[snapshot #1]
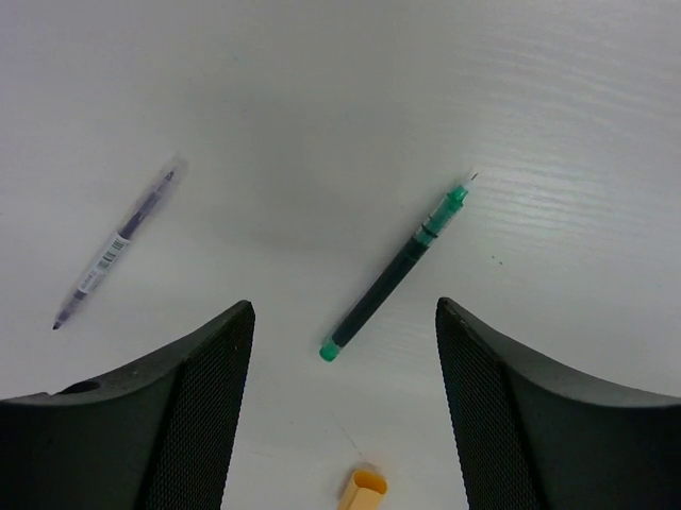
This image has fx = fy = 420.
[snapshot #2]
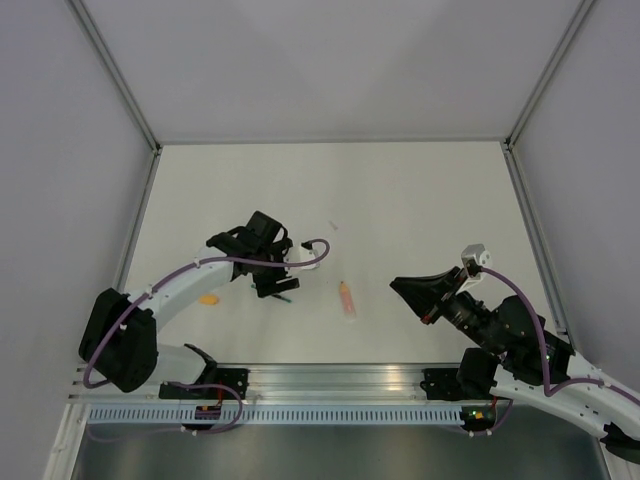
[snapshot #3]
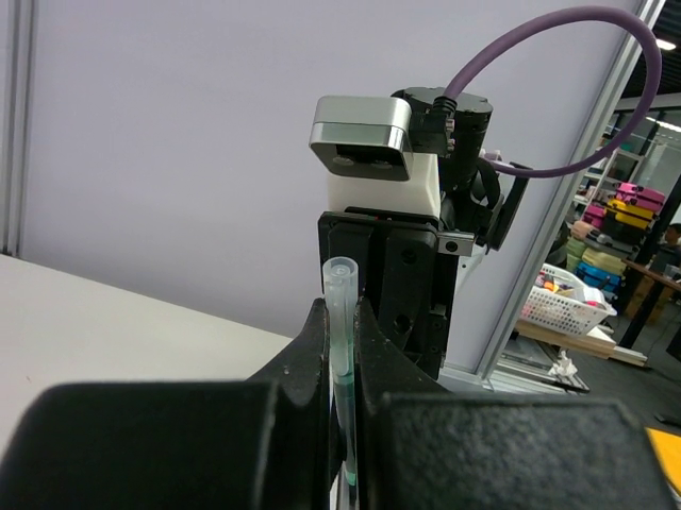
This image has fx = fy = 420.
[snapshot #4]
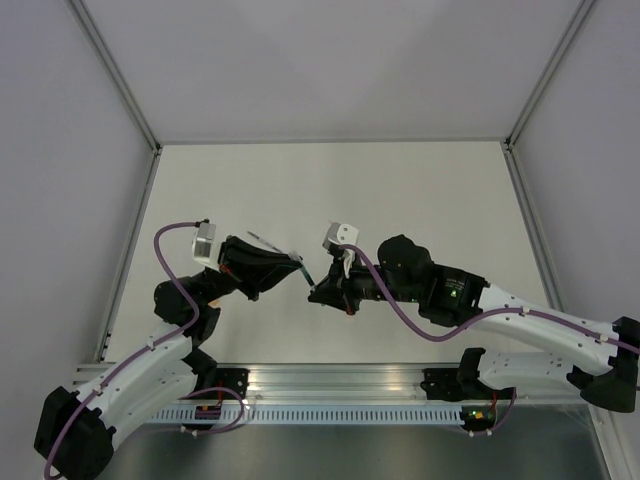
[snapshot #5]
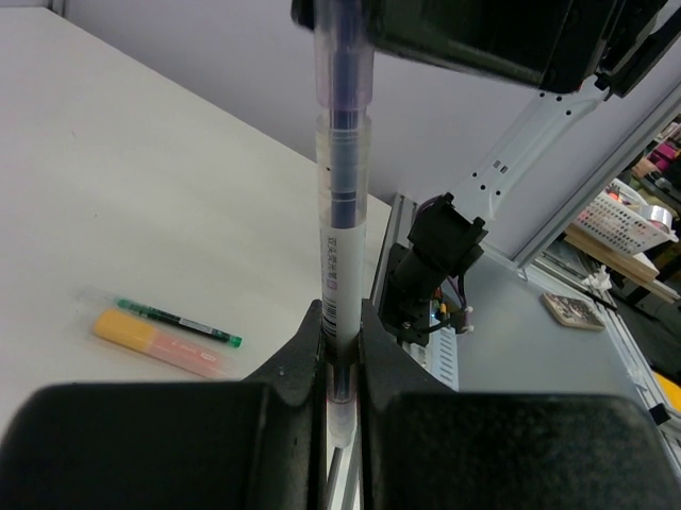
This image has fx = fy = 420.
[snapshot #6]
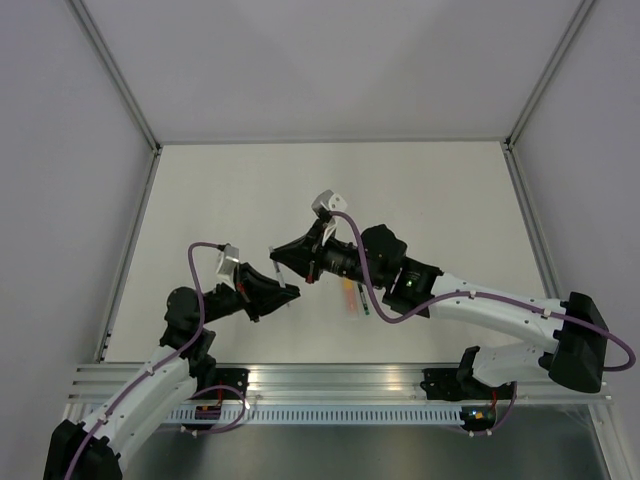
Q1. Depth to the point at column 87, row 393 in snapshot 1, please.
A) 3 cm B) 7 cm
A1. B)

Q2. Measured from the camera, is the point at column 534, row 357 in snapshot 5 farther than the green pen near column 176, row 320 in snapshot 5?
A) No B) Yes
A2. B)

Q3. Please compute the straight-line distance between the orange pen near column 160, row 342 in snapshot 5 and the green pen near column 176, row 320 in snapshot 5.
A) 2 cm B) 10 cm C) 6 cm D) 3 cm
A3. D)

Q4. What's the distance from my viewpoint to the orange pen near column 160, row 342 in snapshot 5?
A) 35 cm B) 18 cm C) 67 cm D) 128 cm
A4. A)

